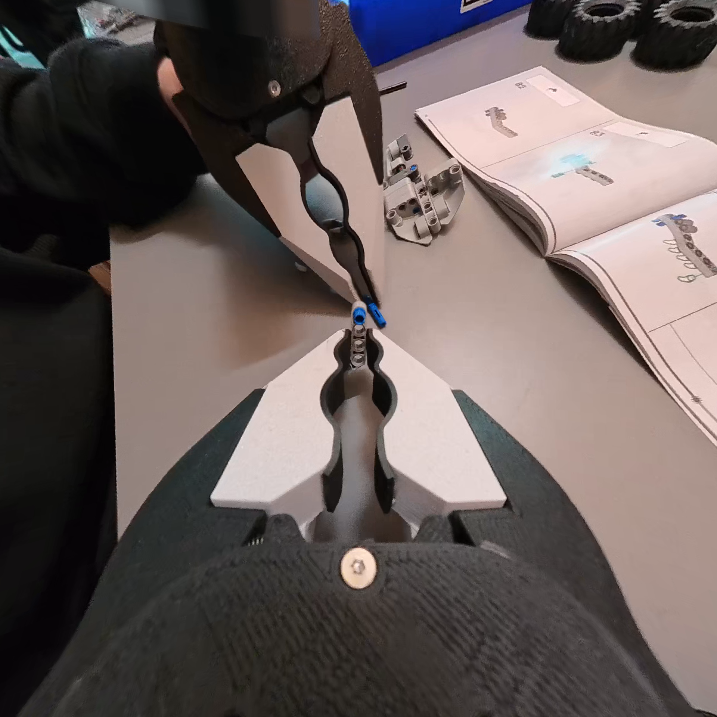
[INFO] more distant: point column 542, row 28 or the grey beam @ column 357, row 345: point column 542, row 28
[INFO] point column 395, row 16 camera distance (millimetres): 297
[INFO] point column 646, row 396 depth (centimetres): 15
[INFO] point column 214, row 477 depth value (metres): 0.07
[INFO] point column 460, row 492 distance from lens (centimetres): 7
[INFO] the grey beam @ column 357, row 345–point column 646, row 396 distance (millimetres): 145
